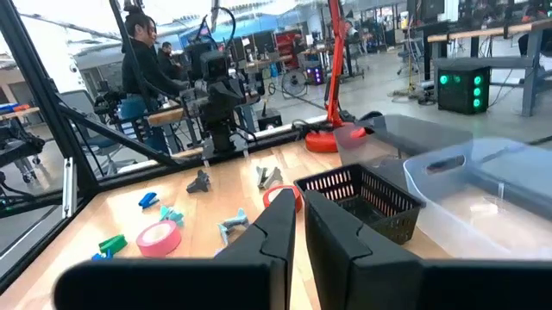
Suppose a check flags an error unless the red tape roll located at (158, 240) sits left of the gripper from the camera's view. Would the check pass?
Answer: yes
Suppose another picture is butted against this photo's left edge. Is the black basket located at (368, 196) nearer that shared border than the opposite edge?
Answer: no
